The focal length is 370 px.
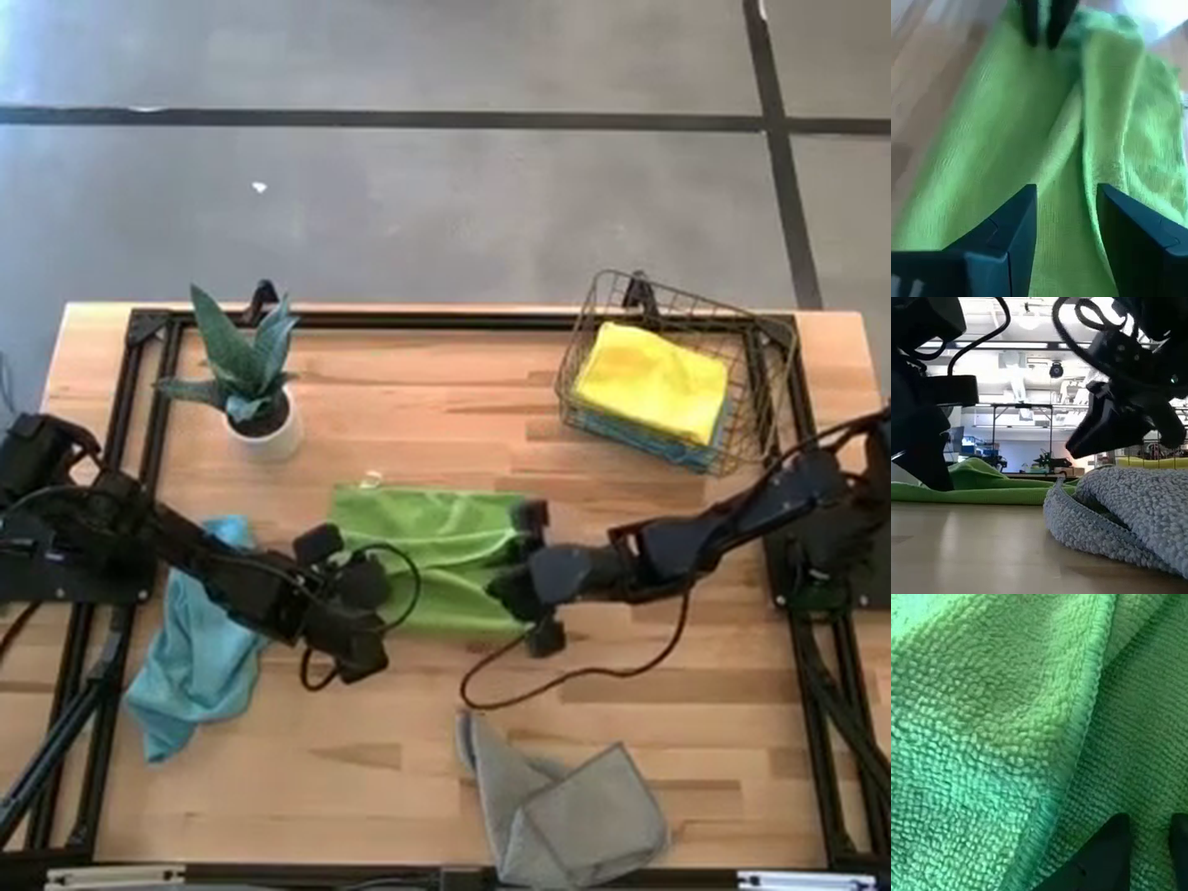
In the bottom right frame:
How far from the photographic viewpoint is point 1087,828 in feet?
0.36

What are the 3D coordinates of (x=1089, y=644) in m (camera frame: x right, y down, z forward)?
(0.016, -0.030, 0.114)

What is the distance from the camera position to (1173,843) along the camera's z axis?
0.308ft

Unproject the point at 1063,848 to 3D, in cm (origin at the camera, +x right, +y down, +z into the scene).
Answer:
(0.7, 3.2, 11.0)

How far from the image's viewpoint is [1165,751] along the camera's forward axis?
0.349ft

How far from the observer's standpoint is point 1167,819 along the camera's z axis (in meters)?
0.10

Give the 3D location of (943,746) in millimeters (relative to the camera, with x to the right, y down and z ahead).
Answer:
(-25, 2, 110)

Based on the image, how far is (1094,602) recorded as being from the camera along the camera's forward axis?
0.393 feet

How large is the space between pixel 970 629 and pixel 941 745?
3.6cm

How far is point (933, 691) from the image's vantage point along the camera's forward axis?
112 mm

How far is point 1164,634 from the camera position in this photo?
0.12m

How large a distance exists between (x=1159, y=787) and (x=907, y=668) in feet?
0.26

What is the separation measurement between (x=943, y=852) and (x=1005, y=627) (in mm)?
71

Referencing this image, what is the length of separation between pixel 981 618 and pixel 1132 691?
0.167ft

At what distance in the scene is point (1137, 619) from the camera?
4.52 inches

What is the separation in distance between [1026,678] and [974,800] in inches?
1.53

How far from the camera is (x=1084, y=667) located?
0.11 m

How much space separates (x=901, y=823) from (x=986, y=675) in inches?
2.02
